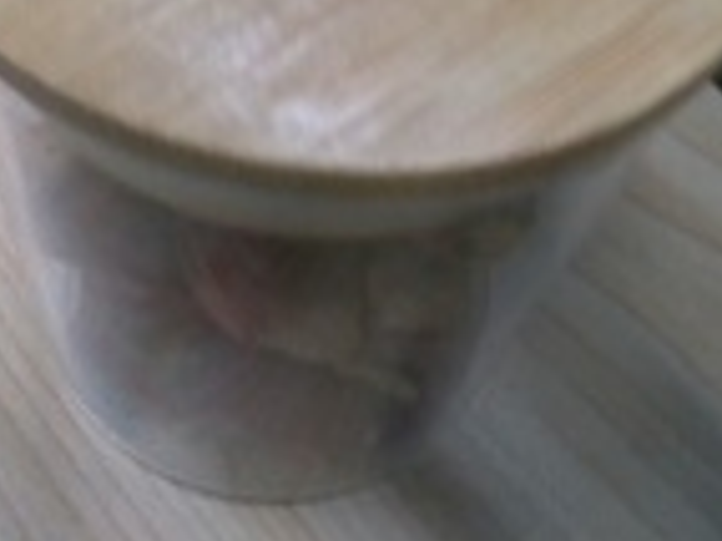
Operator: Let me check the distance from the round wooden lid located at (320,123) to the spot at (295,351). Use inches.
Robot: It comes to 1.5 inches.
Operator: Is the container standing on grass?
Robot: No, it is standing on a surface with a wood-like grain.
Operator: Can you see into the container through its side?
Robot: Yes, though only hazily
Operator: How much distance separates the camera from the spot at (366,386)? Use inches.
Robot: 4.4 inches, roughly.
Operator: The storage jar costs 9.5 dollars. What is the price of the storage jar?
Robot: The storage jar costs 9.5 dollars.
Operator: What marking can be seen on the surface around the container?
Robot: Wood-grain streaks
